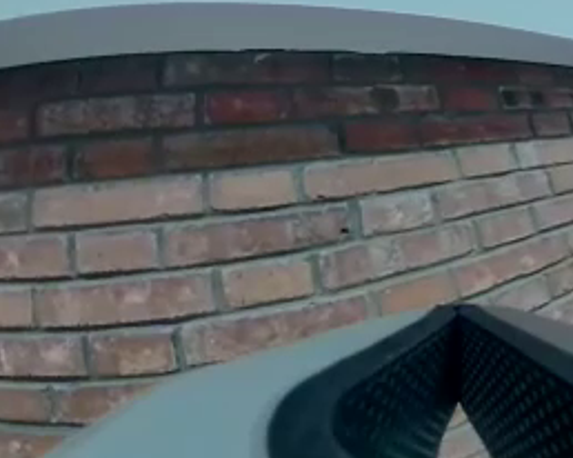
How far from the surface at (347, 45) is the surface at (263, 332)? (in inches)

About 15.1 inches apart.

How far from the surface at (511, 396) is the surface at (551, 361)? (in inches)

About 0.7 inches apart.

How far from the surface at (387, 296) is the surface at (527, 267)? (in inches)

About 9.5 inches apart.

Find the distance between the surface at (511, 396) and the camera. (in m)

Roughly 0.073 metres.

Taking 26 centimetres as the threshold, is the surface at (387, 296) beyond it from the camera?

Yes.

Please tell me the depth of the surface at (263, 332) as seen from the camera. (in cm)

It's 43.7 centimetres away.

